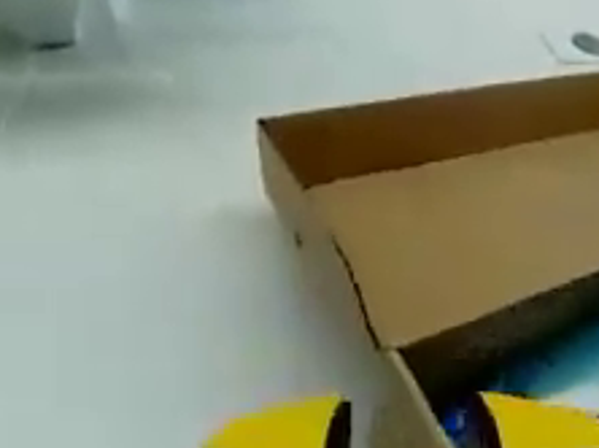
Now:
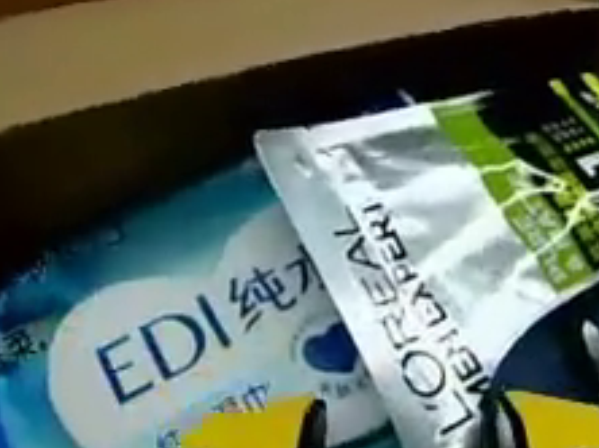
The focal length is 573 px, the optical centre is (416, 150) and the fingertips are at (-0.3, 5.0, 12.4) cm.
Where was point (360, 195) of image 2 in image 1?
out of view
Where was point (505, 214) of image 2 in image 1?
out of view
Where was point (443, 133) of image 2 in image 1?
out of view
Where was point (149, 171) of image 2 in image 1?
[569, 316]
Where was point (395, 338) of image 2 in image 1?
out of view
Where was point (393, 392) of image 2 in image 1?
out of view
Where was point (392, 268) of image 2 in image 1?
out of view
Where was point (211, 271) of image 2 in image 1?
out of view
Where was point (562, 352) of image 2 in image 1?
out of view
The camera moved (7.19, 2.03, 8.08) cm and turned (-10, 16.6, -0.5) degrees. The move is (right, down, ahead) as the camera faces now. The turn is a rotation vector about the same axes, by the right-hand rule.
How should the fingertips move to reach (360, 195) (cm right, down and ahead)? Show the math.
In image 1: out of view, so can't triangulate
Depth ≈ 15.6 cm
Right of the camera = (x - centre x) · depth / focal length = (360 - 416) · 15.6 / 573 = -1.5 cm
Down from the camera = (y - centre y) · depth / focal length = (195 - 150) · 15.6 / 573 = 1.2 cm
Offset = (right, down, depth) - fingertips = (-1.5, 1.2, 15.6) - (-0.3, 5.0, 12.4) = (-1.2, -3.8, 3.2) cm
Would closing now pinch that exact spot? no
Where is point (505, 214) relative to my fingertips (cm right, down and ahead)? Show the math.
In image 1: out of view, so can't triangulate
Depth ≈ 17.0 cm
Right of the camera = (x - centre x) · depth / focal length = (505 - 416) · 17.0 / 573 = 2.6 cm
Down from the camera = (y - centre y) · depth / focal length = (214 - 150) · 17.0 / 573 = 1.9 cm
Offset = (right, down, depth) - fingertips = (2.6, 1.9, 17.0) - (-0.3, 5.0, 12.4) = (2.9, -3.1, 4.6) cm
Would closing now pinch that exact spot? no
